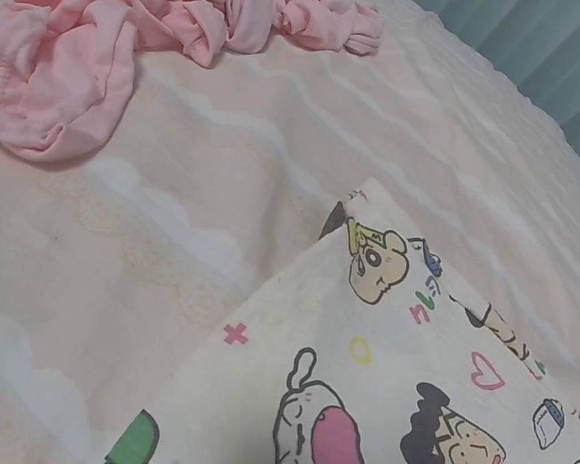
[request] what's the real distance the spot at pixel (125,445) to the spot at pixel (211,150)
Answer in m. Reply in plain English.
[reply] A straight line from the spot at pixel (125,445) to the spot at pixel (211,150) would be 0.137 metres long.
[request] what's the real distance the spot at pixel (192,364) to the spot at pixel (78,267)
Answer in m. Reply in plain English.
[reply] A straight line from the spot at pixel (192,364) to the spot at pixel (78,267) would be 0.058 metres long.
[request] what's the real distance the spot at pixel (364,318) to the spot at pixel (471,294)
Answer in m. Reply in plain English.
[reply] A straight line from the spot at pixel (364,318) to the spot at pixel (471,294) would be 0.078 metres long.
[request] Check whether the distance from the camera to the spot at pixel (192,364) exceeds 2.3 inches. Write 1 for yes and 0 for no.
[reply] 1
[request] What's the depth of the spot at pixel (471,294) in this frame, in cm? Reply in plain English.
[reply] The estimated depth of the spot at pixel (471,294) from the camera is 17.6 centimetres.
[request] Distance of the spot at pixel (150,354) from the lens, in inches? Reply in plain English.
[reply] From the lens, the spot at pixel (150,354) is about 4.2 inches away.
